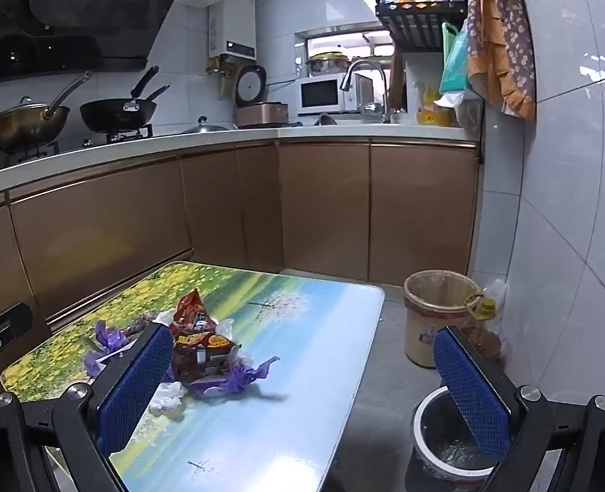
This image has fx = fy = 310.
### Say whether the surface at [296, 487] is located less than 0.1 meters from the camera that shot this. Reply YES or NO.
NO

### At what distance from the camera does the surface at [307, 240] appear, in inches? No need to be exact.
about 59 inches

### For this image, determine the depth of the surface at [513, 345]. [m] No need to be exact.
about 0.70 meters

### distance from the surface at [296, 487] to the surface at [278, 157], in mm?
about 1344 millimeters

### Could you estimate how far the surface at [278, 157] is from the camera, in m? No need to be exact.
about 1.41 meters

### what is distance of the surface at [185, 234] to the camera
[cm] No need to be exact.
about 98 centimeters

